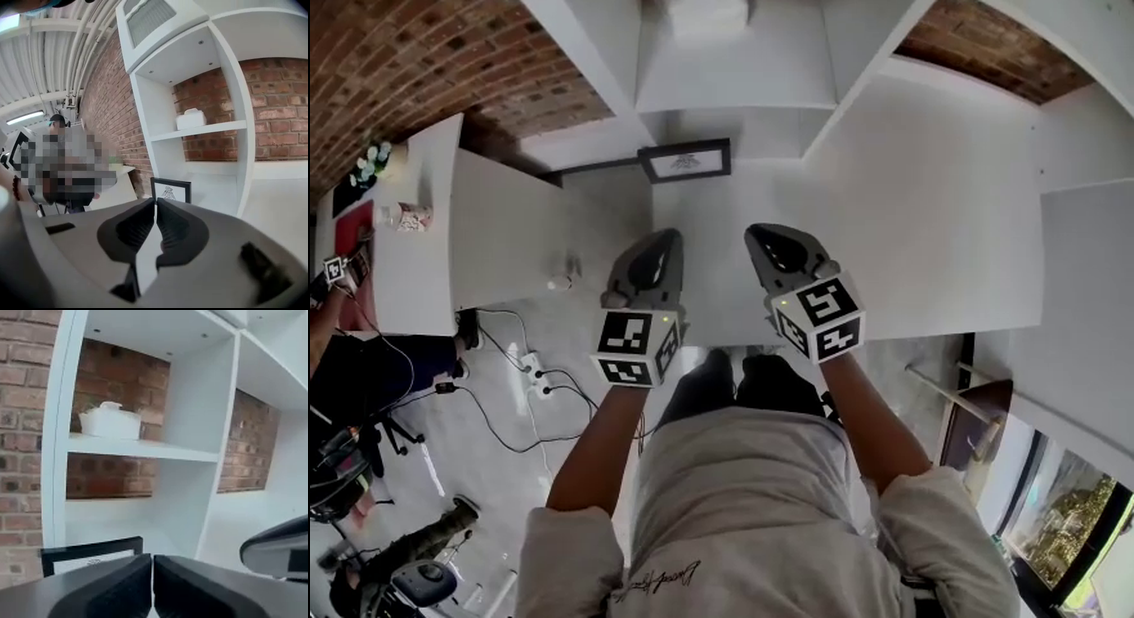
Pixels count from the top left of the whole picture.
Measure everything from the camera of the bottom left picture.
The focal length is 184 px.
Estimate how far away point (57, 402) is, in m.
0.196
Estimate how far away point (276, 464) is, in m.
0.846
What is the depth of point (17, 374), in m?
0.397
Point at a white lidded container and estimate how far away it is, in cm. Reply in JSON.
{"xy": [106, 420], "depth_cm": 34.1}
